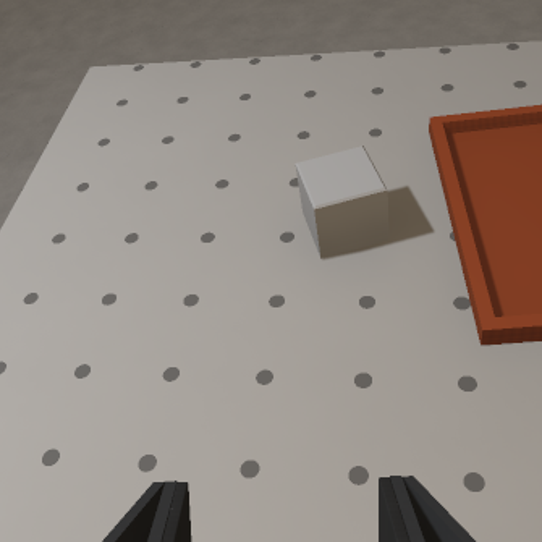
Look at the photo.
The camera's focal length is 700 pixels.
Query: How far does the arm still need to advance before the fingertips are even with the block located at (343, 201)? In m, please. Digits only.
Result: 0.291
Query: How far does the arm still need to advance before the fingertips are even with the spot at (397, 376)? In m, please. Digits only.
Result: 0.241
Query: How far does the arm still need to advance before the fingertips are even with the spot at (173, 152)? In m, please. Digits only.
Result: 0.416
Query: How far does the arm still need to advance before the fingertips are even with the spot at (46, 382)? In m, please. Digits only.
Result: 0.267
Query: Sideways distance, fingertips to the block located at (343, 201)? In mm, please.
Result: right: 36
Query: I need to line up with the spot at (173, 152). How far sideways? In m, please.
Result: left: 0.072
